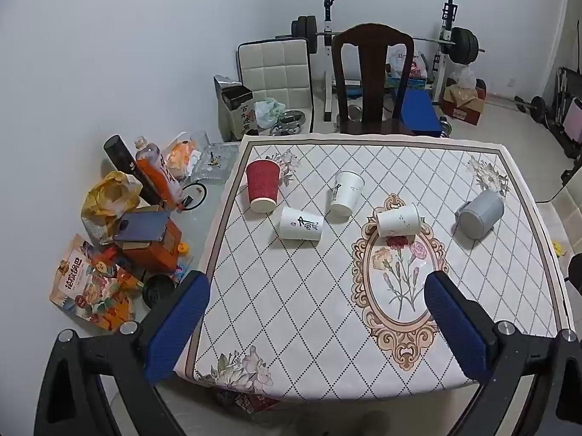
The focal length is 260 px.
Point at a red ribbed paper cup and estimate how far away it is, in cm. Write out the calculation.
Location: (263, 185)
Endpoints: (263, 159), (263, 212)
Span in the image = 212 - 159 = 53 px
True span ≈ 12.8 cm
Distance from the camera = focal length · true span / span in the image = 260 · 12.8 / 53 = 62.8 cm
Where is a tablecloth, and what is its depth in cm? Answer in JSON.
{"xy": [505, 269], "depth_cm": 47.4}
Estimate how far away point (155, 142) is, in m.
0.698
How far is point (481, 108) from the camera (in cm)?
184.2
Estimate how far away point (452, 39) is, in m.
1.625
